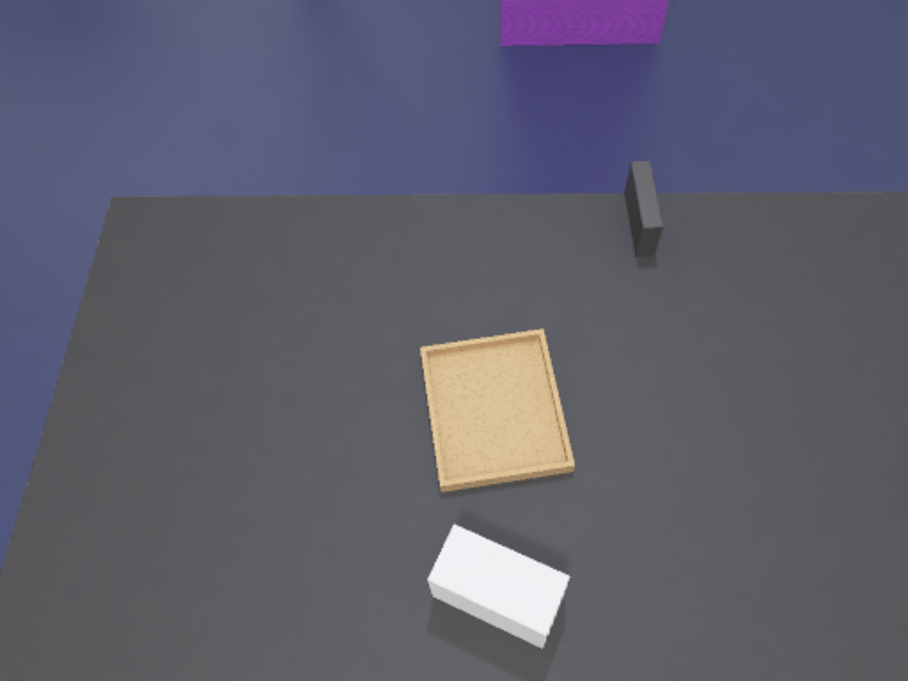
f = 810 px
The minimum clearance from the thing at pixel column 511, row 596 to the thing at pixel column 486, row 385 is 3.9 cm.
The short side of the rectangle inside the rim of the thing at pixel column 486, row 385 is 8.8 cm.
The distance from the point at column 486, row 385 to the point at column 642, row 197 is 19.7 cm.
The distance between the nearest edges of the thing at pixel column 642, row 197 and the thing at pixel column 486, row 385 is 10.8 cm.
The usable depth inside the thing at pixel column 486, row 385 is 0.9 cm.
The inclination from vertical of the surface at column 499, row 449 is 90 deg.
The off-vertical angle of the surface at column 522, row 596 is 90 deg.
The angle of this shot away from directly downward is 29 deg.
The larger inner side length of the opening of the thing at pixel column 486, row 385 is 10.5 cm.
